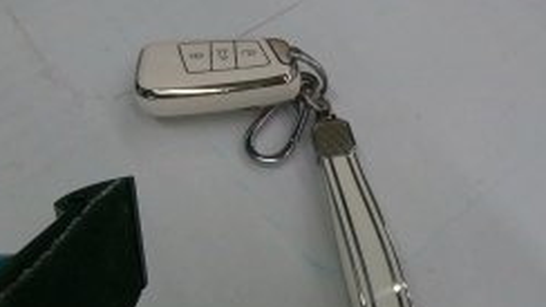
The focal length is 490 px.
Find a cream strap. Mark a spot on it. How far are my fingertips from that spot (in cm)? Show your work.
Where the fingertips would meet: pixel (349, 204), depth ≈ 11.2 cm
Cream strap: pixel (368, 247), depth ≈ 16.9 cm
Ahead = object depth − fingertip depth = 16.9 − 11.2 = 5.7 cm
Right of the fingertips ≈ 1.1 cm
Down from the fingertips ≈ 1.8 cm
Distance = √(ahead² + right² + down²) = √(5.7² + 1.1² + 1.8²) = 6.1 cm
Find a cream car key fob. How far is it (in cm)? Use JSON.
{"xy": [215, 77], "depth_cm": 19.5}
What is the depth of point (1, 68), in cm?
21.7
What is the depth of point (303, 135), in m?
0.21
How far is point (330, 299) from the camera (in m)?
0.18
